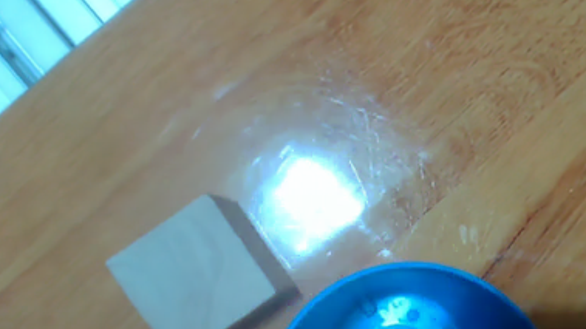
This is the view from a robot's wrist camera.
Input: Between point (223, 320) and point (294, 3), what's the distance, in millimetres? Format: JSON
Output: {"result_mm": 153}
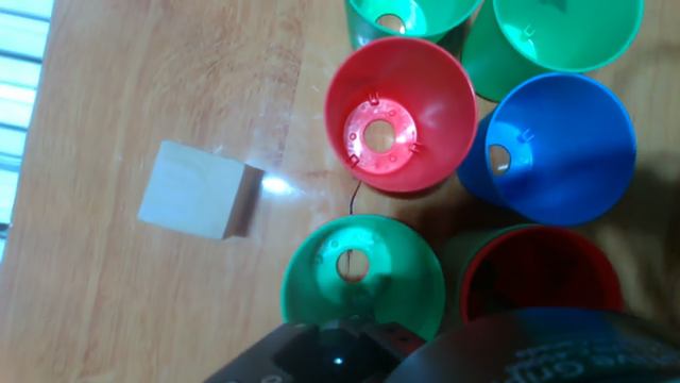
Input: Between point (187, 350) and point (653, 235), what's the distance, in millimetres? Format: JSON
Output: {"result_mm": 330}
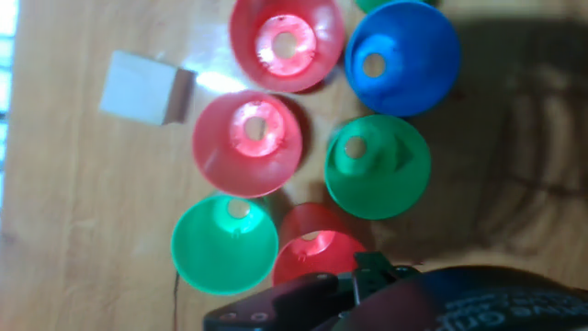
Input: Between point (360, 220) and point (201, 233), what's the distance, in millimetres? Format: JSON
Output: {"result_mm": 151}
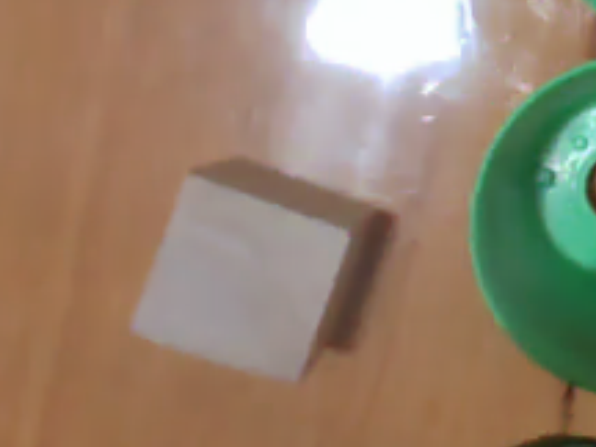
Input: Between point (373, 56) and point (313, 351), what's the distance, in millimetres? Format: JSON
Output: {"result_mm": 94}
